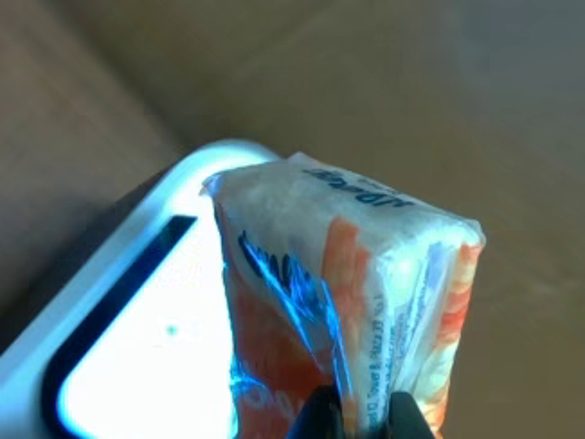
How far back is the point at x=571, y=335 relative to the point at x=328, y=33, as seen by the camera? [m] Approximately 0.032 meters.
the depth at the point at x=530, y=49? [m] Approximately 0.184 meters.
camera to the point at x=486, y=173 longer than camera to the point at x=191, y=171? Yes.
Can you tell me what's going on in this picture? A gripper holds a shiny wrapped packet with printed text near a brightly glowing, white-rimmed device, above a blurry brown surface.
Is it the small orange-and-white packet near x=351, y=303 or the point at x=366, y=139 that's closer to the camera? The small orange-and-white packet near x=351, y=303.
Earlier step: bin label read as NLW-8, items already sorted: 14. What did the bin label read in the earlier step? The bin label read NLW-8.
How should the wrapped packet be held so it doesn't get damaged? Gently, without squeezing or puncturing it.
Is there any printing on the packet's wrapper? Yes, there is dark printed text on the wrapper.
